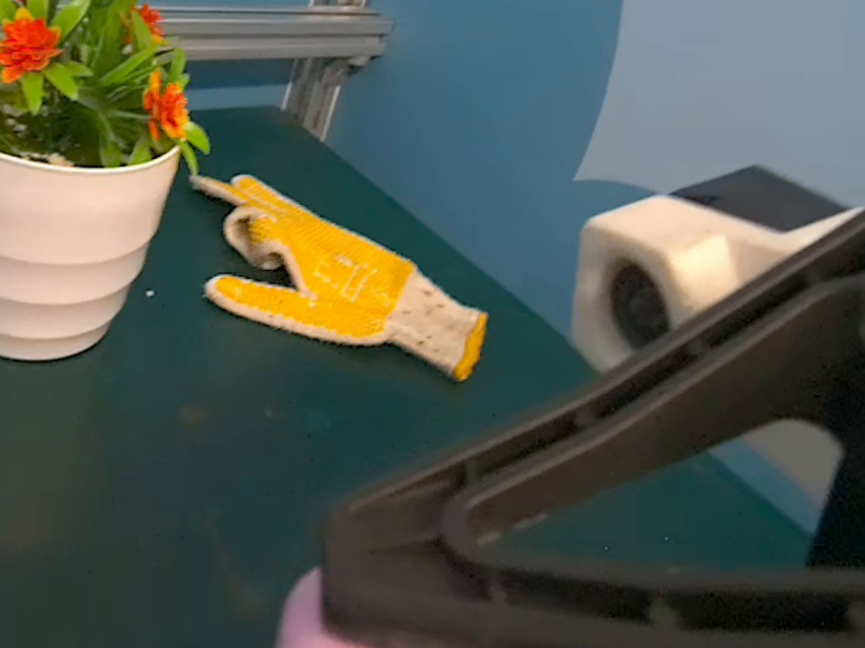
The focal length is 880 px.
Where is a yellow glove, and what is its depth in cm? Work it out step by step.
Location: (358, 297)
Endpoints: (226, 236), (473, 368)
Apparent size = sqrt((473 - 226)^2 + (368 - 236)^2) = 280 px
Physical size: about 17.7 cm
Distance from the camera = focal length * physical size / apparent size = 880 * 17.7 / 280 = 55.6 cm
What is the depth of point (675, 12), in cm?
57.8
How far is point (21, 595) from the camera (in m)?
0.347
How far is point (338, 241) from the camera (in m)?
0.599
